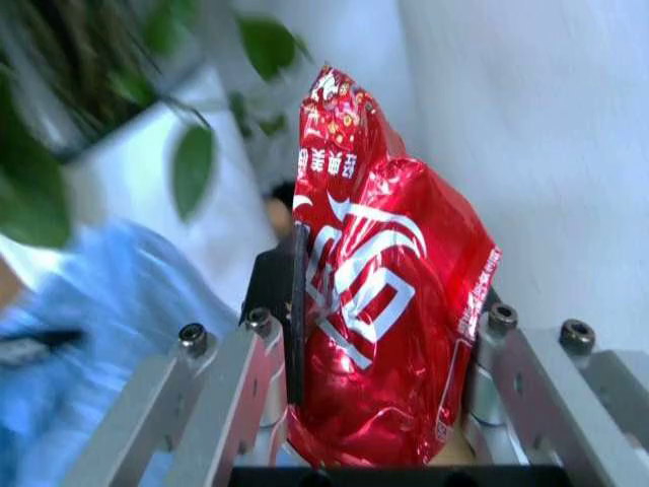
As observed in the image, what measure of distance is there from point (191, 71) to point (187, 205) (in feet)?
0.596

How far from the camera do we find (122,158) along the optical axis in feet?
1.488

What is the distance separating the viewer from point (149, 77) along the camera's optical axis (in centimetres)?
45.0

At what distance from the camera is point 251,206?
65.4 cm

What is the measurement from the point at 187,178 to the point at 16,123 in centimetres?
16.4

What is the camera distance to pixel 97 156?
43.5 cm

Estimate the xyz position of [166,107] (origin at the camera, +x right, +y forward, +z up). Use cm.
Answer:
(-22.4, 47.2, 15.1)

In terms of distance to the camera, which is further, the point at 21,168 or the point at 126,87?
the point at 126,87

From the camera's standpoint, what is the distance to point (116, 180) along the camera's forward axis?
458 mm

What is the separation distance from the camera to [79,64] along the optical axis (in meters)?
0.396

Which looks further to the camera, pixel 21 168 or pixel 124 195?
pixel 124 195

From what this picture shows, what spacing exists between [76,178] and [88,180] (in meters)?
0.014

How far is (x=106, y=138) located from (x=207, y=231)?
0.617 feet

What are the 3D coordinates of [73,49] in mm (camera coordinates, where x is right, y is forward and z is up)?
(-297, 387, 177)

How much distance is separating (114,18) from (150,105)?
0.087 meters

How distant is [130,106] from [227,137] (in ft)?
0.552

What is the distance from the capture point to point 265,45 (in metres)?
0.375

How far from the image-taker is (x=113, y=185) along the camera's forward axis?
45.6 centimetres

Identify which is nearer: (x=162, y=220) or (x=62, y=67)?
(x=62, y=67)

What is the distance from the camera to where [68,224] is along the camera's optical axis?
39.9cm

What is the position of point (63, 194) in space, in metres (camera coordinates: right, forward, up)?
(-0.290, 0.363, 0.044)
